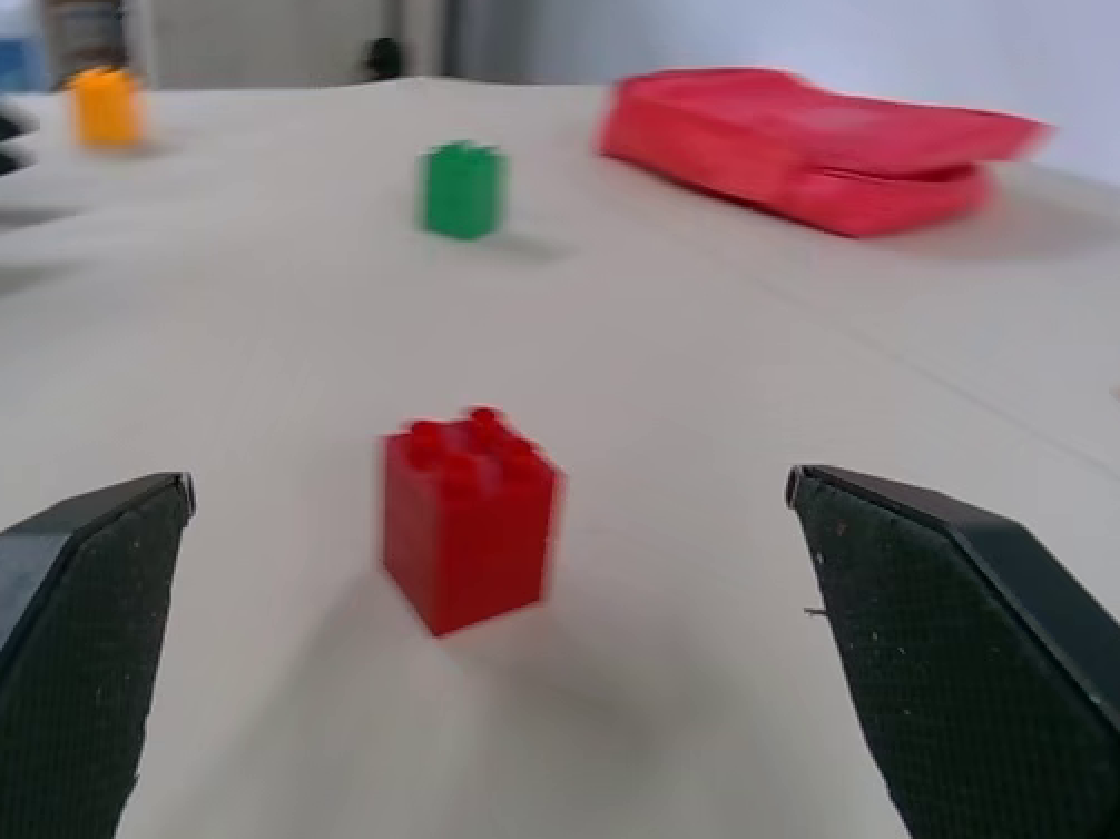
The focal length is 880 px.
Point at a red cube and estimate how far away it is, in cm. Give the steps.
Location: (468, 521)
Opposite edges: (469, 627), (474, 409)
Size in pixels = sqrt((474 - 469)^2 + (627 - 409)^2) = 218 px
True size: about 5.0 cm
Depth = focal length * true size / size in pixels = 880 * 5.0 / 218 = 20.2 cm
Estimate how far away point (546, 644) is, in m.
0.20
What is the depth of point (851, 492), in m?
0.09
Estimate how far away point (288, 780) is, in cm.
16.2
